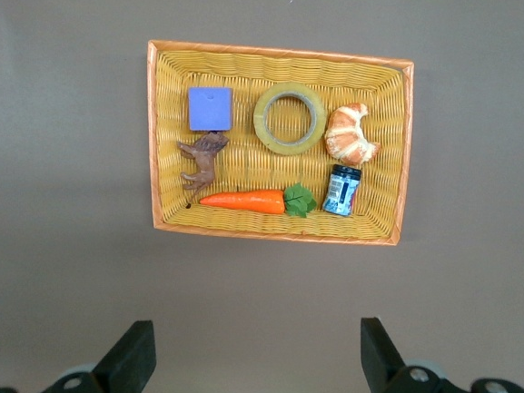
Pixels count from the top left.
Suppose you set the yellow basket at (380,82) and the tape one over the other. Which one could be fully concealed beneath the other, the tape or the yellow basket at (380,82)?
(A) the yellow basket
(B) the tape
B
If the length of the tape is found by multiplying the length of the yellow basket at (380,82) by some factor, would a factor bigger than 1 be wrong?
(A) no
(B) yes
B
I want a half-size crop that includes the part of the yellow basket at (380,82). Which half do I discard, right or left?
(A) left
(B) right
A
